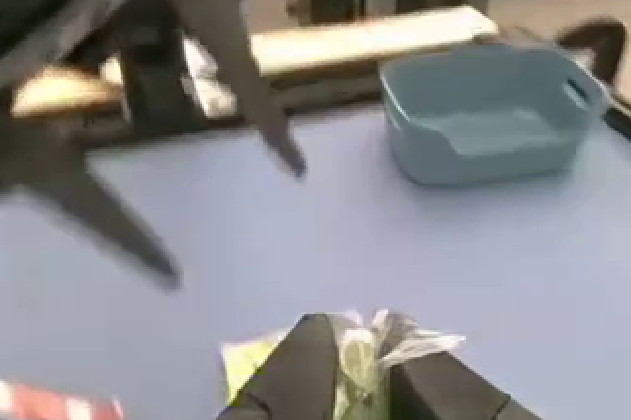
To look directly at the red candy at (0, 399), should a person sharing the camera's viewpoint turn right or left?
left
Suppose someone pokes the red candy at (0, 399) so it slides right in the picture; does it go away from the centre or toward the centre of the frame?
toward the centre
